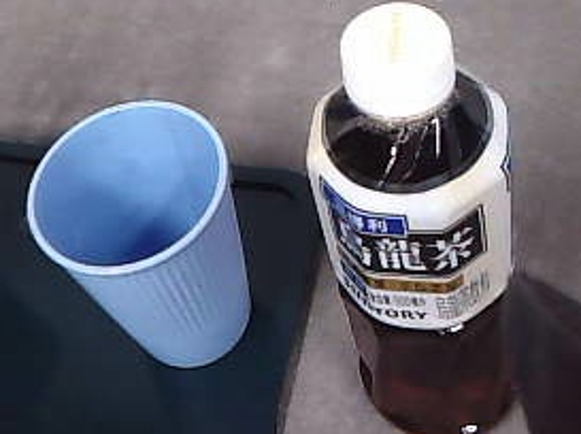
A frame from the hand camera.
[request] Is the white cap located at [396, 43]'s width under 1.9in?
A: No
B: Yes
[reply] B
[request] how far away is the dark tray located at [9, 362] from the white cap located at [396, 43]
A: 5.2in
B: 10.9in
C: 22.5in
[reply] B
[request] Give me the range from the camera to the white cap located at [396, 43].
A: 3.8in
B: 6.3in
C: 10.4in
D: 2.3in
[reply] C
